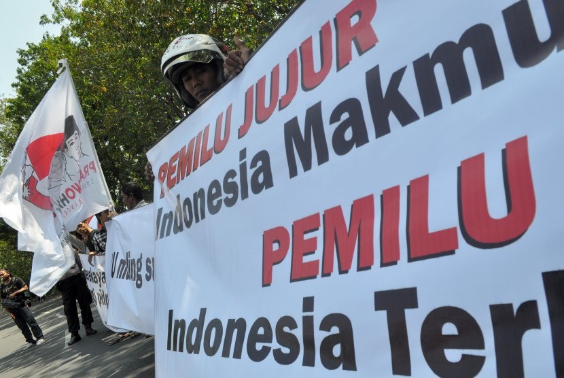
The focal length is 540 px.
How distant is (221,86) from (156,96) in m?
13.4

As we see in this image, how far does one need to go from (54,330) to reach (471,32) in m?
13.0

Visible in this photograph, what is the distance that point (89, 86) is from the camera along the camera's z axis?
758 inches

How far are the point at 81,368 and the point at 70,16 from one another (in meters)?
18.1

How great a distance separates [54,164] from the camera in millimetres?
4598

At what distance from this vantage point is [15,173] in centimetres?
487

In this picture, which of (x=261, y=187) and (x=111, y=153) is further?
(x=111, y=153)

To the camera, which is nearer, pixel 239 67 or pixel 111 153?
pixel 239 67

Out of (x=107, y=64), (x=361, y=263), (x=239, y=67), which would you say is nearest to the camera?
(x=361, y=263)

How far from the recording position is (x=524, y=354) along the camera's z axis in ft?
3.29

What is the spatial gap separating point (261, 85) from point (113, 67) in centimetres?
1492

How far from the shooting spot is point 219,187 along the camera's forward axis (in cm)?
218

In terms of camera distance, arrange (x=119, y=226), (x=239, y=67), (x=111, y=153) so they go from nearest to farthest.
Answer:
(x=239, y=67)
(x=119, y=226)
(x=111, y=153)

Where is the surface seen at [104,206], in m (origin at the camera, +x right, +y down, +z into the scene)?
(-1.38, 0.14, 4.19)

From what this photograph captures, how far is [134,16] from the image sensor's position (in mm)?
12062

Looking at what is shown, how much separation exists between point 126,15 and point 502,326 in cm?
1294

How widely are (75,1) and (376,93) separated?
2320 centimetres

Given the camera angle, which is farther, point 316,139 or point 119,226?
point 119,226

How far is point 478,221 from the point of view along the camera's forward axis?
3.71 feet

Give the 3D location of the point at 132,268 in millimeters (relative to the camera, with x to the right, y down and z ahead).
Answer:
(-1060, 565, 3797)

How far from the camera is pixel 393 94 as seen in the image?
1.37m

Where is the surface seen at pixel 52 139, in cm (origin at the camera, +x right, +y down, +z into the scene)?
(-200, -43, 469)

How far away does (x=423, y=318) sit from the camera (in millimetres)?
1215
